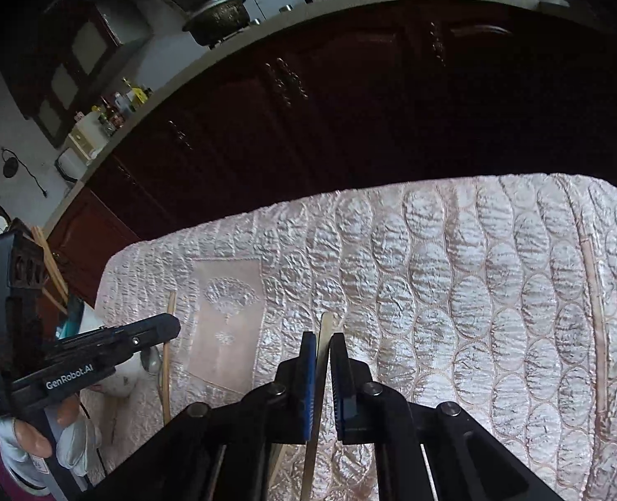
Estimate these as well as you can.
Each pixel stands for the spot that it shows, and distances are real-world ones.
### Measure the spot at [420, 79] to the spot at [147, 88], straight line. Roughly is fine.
51 inches.

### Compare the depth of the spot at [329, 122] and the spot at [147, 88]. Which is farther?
The spot at [147, 88].

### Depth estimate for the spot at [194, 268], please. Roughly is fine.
11 inches.

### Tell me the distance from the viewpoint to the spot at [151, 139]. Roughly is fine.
31 inches.

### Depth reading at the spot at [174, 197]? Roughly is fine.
41 inches.

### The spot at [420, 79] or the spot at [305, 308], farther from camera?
The spot at [420, 79].

